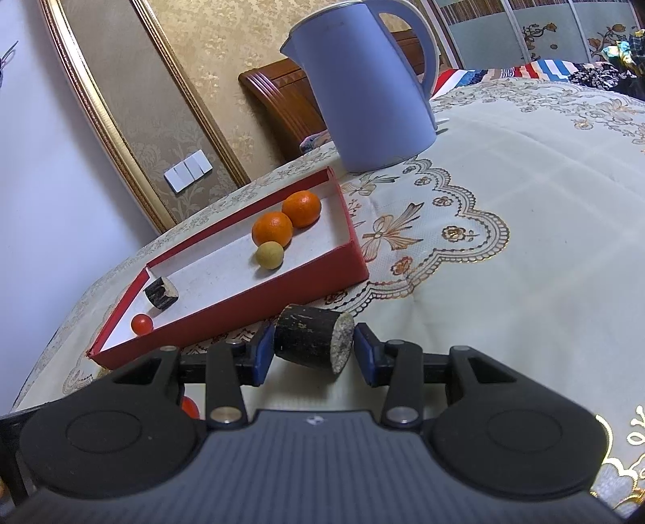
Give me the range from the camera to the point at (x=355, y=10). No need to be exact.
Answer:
around 29 cm
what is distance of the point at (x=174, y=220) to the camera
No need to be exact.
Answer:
around 102 cm
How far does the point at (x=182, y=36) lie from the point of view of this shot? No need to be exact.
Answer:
around 95 cm
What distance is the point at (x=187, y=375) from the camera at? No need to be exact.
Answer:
around 9 cm
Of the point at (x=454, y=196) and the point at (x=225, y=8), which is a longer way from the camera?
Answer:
the point at (x=225, y=8)
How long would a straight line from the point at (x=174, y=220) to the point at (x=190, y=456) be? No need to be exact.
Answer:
around 111 cm
